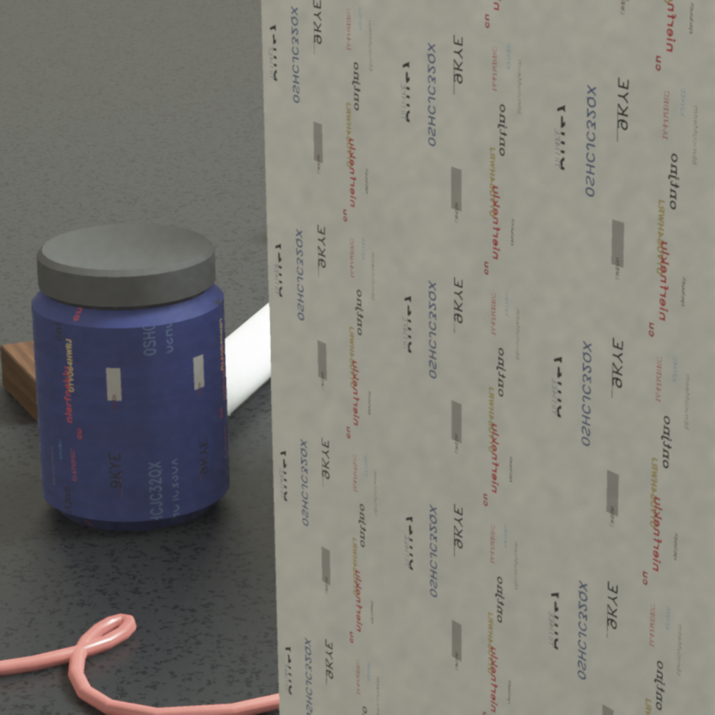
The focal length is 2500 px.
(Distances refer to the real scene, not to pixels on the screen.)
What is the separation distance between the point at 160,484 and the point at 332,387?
0.238 metres

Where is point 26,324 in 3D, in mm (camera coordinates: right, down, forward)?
(-151, -15, 1146)

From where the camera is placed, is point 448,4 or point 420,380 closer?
point 448,4

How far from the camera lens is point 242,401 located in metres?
1.021

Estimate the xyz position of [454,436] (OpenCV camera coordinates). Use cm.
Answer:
(2.4, 2.0, 63.2)

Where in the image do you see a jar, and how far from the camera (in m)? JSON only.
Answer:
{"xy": [131, 376], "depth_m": 0.887}

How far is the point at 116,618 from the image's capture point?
0.829 m

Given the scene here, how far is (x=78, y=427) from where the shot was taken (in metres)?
0.897

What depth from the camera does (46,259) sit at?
894 mm

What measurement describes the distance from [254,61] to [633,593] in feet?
3.762

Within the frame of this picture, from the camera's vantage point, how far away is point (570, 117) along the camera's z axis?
56.8 cm

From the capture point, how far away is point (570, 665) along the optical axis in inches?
24.00

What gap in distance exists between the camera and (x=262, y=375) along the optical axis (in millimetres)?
1037

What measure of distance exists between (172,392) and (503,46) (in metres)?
0.336

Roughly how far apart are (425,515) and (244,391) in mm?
375

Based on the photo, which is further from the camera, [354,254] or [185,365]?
[185,365]

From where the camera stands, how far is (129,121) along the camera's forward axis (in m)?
1.528

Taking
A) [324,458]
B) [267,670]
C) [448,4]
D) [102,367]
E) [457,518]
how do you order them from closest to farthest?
[448,4] → [457,518] → [324,458] → [267,670] → [102,367]
